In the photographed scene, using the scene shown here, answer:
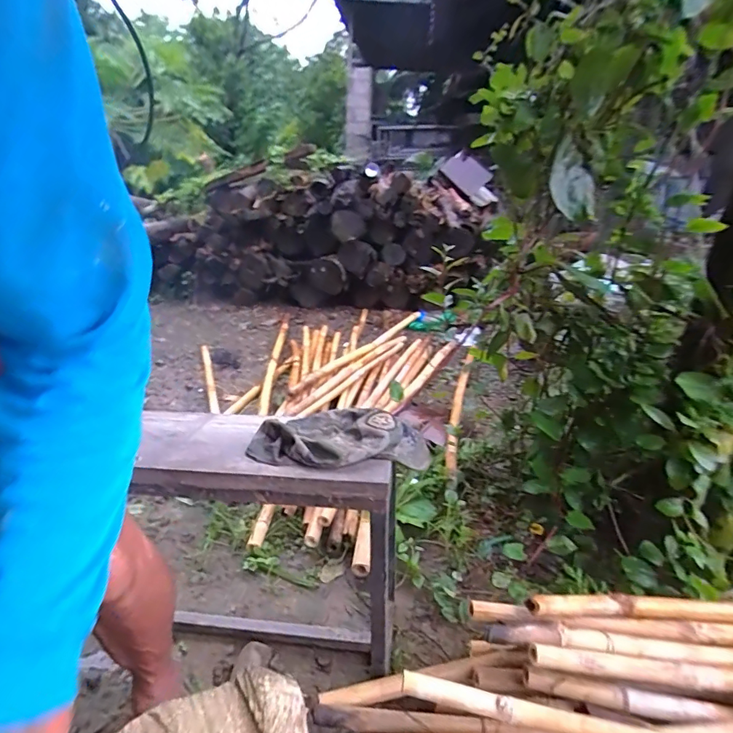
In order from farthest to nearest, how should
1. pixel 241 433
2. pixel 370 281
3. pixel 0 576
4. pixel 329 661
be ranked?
pixel 370 281
pixel 329 661
pixel 241 433
pixel 0 576

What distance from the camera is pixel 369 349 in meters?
1.99

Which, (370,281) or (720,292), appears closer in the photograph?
(720,292)

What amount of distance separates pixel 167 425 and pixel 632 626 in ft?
2.68

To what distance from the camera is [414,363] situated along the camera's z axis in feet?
6.41

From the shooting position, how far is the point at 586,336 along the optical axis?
90.7 centimetres

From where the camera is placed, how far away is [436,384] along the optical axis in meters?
1.78

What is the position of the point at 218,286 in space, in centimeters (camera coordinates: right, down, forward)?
(-90.7, -48.8, 269.3)

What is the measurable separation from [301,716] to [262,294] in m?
2.48

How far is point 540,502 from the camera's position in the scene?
1.10 metres

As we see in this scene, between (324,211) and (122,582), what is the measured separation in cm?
223.3

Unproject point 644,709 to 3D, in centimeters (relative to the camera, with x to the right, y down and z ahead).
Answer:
(39.5, 48.6, 62.3)

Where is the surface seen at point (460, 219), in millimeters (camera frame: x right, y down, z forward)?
(501, -782, 2331)

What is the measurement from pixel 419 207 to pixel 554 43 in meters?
1.69

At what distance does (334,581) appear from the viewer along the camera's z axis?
0.96 meters

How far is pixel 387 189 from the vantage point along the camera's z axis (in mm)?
2410

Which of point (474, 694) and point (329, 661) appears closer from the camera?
point (474, 694)

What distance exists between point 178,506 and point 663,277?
4.176 feet

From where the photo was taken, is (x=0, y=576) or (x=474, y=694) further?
(x=474, y=694)

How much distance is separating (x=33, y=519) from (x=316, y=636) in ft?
2.42

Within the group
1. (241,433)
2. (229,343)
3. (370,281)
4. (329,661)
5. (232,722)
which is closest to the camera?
(232,722)

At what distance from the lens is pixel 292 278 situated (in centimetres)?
266.0

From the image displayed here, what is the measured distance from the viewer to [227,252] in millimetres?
2596
